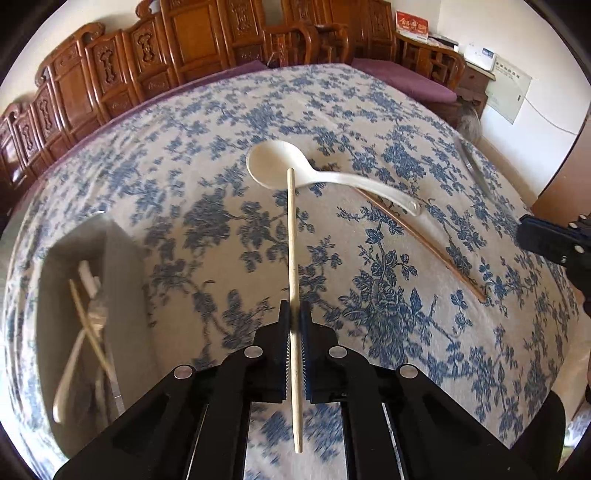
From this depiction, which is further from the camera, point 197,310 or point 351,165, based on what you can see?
point 351,165

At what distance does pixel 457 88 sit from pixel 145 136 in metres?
1.371

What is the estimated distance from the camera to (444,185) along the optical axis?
22.0 centimetres

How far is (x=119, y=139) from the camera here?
329mm

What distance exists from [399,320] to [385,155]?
19.6 cm

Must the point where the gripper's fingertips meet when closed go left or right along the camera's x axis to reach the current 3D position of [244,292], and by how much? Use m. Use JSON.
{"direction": "left", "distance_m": 0.038}

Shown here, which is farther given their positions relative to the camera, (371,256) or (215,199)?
(215,199)

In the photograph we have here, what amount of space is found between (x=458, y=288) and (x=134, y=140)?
0.524 metres

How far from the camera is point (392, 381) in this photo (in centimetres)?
6.6

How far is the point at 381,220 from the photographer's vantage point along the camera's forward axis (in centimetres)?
19.5

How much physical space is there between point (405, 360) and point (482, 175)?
290mm

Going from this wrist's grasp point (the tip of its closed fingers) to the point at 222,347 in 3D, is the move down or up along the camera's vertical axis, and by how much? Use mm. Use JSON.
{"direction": "down", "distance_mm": 34}

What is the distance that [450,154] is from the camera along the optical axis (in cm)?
25.5

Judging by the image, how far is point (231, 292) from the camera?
166mm

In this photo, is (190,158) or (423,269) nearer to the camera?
(423,269)

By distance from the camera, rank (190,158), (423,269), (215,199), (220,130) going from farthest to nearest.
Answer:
(220,130) > (190,158) > (215,199) > (423,269)

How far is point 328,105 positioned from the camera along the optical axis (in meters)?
0.315

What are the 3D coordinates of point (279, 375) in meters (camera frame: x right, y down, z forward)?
(-0.005, 0.043, 0.071)

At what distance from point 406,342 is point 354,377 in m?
0.102

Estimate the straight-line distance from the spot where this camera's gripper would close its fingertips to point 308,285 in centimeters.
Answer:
3.9

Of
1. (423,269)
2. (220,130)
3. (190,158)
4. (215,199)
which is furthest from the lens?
(220,130)

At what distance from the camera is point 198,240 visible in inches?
7.50

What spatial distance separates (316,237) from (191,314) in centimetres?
11.8

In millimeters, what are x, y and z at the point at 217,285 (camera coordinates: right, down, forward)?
(-61, 27, 169)

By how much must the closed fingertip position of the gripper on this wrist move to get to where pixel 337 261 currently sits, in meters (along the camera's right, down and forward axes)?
(0.034, -0.027, 0.046)

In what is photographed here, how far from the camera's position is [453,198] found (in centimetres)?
21.0

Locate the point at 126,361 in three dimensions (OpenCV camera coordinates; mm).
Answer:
(-105, 69, 100)
